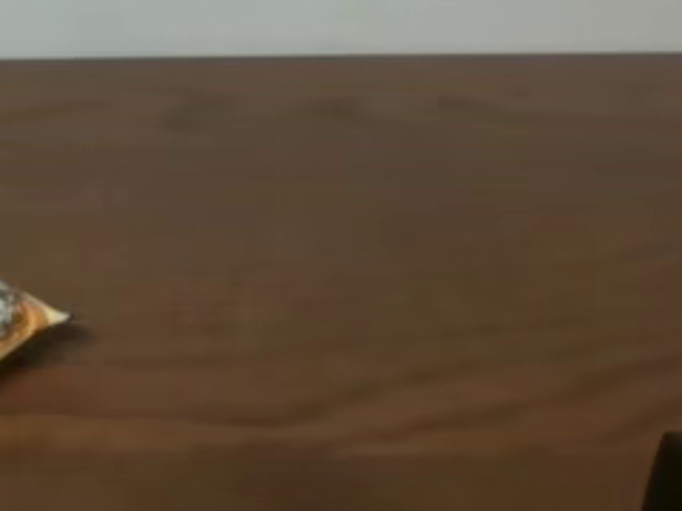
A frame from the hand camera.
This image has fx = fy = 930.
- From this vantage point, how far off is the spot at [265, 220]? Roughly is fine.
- 44 cm
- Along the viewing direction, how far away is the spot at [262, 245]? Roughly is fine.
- 42 cm
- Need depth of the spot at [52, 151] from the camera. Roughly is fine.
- 48 cm
